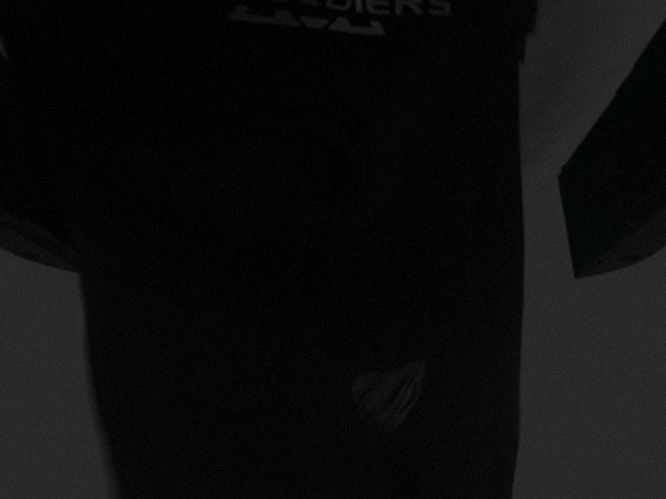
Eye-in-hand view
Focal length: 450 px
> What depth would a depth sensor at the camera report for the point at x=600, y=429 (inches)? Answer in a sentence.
The point at x=600, y=429 is at a depth of 5.4 inches.
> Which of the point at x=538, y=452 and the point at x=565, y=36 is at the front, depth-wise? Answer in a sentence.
Of the point at x=538, y=452 and the point at x=565, y=36, the camera is closer to the point at x=565, y=36.
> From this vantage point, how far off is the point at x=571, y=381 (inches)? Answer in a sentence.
The camera is separated from the point at x=571, y=381 by 5.2 inches.
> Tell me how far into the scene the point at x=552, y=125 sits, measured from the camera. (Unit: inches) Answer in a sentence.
From where the picture was taken, the point at x=552, y=125 is about 3.8 inches away.
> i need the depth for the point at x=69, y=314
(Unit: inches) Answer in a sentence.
The point at x=69, y=314 has a depth from the camera of 4.6 inches.
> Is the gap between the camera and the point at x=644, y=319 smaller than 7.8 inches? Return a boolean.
True
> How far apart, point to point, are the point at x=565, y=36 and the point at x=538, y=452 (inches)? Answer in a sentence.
In the real scene, the point at x=565, y=36 and the point at x=538, y=452 are separated by 4.7 inches, point to point.
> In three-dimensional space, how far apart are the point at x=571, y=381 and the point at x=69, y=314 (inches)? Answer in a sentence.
A straight line from the point at x=571, y=381 to the point at x=69, y=314 would be 5.5 inches long.
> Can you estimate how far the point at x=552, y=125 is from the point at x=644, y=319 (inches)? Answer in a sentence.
Measured in 3D, the distance from the point at x=644, y=319 to the point at x=552, y=125 is 2.7 inches.
